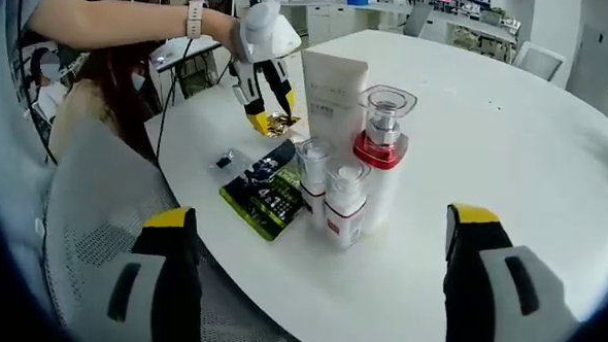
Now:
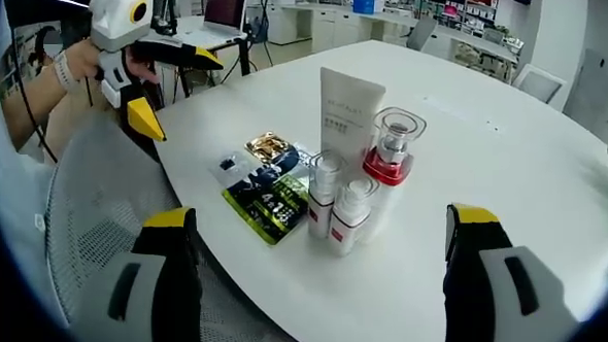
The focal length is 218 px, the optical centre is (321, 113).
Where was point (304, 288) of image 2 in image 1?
[304, 285]
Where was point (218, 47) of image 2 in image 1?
[211, 48]
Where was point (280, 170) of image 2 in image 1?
[277, 164]
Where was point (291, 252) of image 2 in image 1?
[289, 248]
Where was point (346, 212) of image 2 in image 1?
[339, 201]
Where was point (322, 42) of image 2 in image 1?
[318, 37]
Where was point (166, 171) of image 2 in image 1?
[164, 175]
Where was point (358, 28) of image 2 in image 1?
[353, 20]
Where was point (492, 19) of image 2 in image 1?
[487, 1]
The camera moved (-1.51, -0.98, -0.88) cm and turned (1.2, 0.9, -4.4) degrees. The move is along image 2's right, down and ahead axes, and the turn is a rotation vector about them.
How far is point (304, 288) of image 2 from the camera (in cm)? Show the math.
Same point in image 1: (304, 285)
Lens distortion: too large to triangulate
Depth ≈ 17.2 cm
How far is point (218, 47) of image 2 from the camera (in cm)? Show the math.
Same point in image 1: (211, 48)
Lens distortion: too large to triangulate
Depth ≈ 52.8 cm
